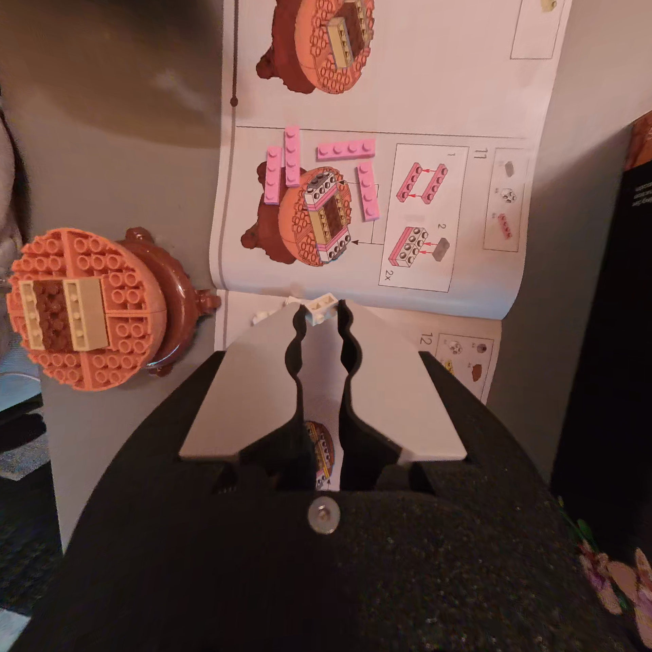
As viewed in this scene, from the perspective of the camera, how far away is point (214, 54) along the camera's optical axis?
6.17 inches

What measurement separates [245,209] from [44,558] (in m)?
0.372

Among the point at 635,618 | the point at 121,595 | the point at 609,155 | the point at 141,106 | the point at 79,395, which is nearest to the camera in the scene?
the point at 121,595

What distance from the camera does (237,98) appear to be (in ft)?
0.522

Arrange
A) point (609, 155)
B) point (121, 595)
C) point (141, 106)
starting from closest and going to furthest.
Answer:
point (121, 595)
point (609, 155)
point (141, 106)

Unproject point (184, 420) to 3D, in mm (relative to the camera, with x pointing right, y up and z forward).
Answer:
(-36, -24, 70)

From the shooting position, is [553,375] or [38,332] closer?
[38,332]

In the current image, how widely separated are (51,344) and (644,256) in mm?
274

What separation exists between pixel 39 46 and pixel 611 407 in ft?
1.255

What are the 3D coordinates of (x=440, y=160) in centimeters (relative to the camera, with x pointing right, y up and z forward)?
(6.2, 9.0, 14.9)

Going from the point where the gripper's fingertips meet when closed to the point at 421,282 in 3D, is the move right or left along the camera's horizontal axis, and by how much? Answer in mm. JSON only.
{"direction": "right", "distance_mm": 55}

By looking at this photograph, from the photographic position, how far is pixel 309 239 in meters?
0.159

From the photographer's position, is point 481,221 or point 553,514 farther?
point 481,221

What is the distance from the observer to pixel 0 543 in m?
0.265

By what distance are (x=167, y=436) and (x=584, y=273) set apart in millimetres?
205

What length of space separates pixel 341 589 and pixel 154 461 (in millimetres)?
47

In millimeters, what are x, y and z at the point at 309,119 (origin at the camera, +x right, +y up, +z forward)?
(-10, 117, 155)

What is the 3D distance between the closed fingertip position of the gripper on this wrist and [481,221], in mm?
97

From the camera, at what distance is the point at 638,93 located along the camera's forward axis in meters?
0.133

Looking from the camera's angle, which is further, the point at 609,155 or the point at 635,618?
the point at 609,155

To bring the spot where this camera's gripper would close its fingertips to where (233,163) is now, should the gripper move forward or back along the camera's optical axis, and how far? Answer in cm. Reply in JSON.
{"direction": "forward", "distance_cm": 2.1}

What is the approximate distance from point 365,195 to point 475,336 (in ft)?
0.337

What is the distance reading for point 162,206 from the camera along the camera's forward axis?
17.6cm

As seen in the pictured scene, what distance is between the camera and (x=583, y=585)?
0.145ft

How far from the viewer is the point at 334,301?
0.148m

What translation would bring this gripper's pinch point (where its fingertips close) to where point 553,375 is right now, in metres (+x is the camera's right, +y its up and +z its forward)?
(0.134, -0.039, 0.016)

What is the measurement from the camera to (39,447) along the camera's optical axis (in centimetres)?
110.6
